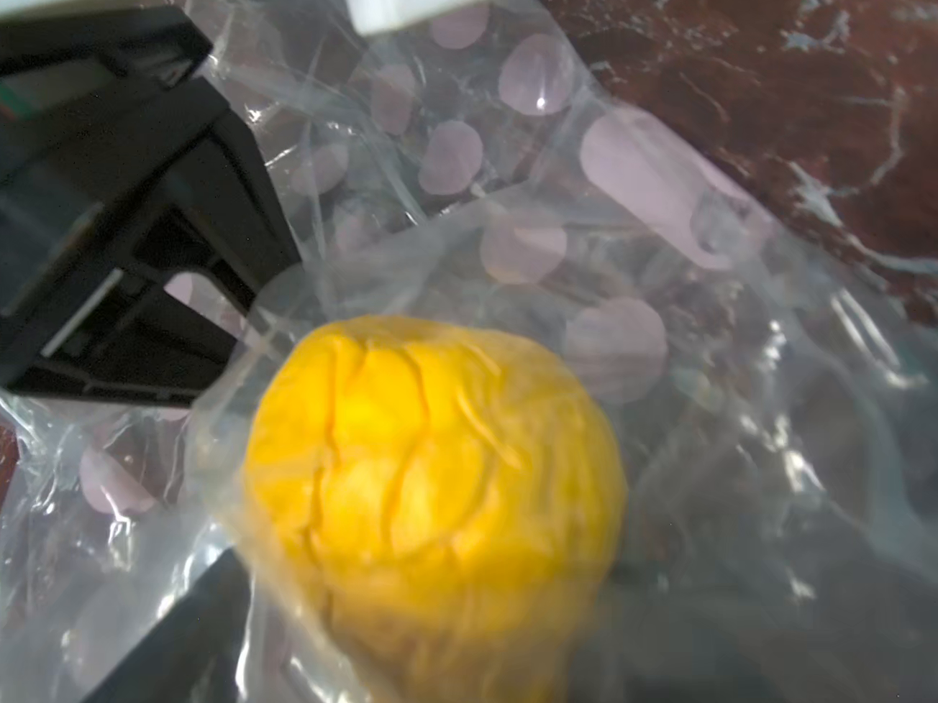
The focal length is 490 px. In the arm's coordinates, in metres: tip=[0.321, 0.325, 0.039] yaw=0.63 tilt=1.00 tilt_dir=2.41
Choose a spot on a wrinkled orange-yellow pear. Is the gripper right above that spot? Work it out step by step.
Wrinkled orange-yellow pear: pixel (436, 482)
Going straight down, the gripper lands at: (429, 571)
Error right in the image ~ 0.010 m
Error up in the image ~ 0.010 m
Image right, in the arm's axes = (cos(yaw), sin(yaw)) = (cos(0.63), sin(0.63)) = (0.808, 0.589)
Image up, in the arm's axes = (-sin(yaw), cos(yaw)) = (-0.589, 0.808)
Move = error right * image right + error up * image up = 0.010 * (0.808, 0.589) + 0.010 * (-0.589, 0.808) = (0.002, 0.014) m
Goal = tip + move = (0.321, 0.325) + (0.002, 0.014) = (0.323, 0.339) m
Length of the move = sqrt(0.002**2 + 0.014**2) = 0.014 m
Lined up (within 0.02 m)? 0.014 < 0.02, so yes
